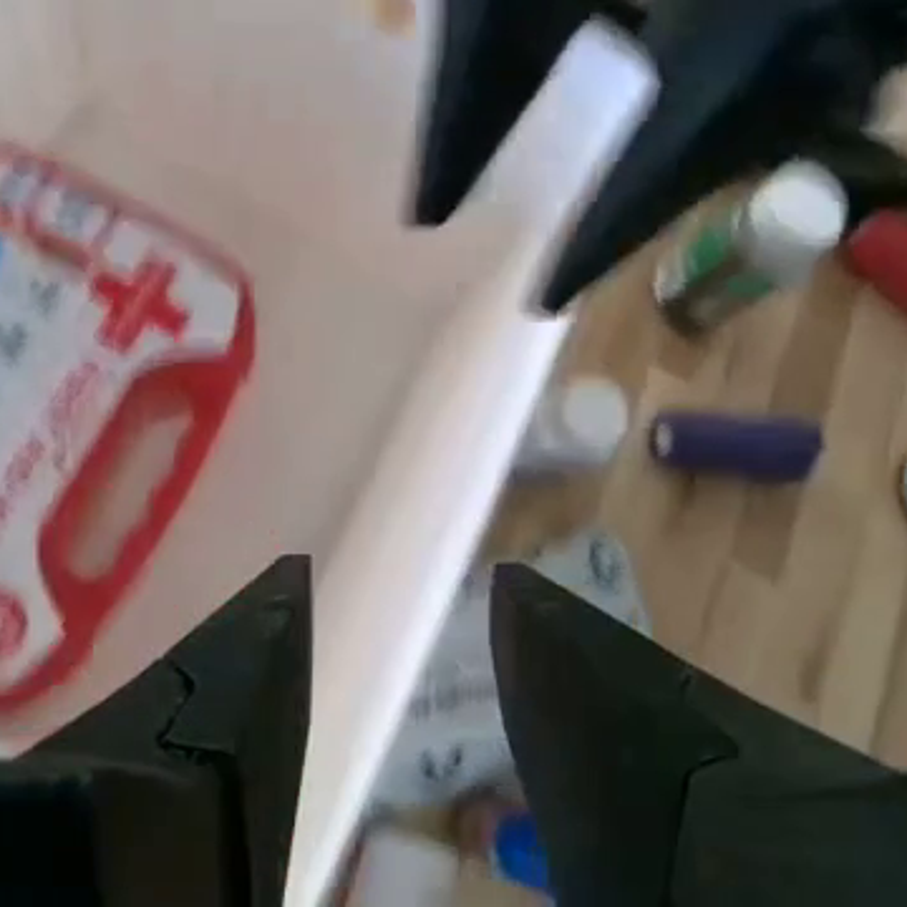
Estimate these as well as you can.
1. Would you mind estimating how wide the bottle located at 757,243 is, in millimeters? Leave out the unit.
59
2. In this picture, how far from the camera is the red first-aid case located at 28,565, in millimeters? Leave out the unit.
357
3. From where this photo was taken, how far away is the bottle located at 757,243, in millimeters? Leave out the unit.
487
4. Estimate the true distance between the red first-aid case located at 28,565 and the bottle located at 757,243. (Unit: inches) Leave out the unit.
17.5
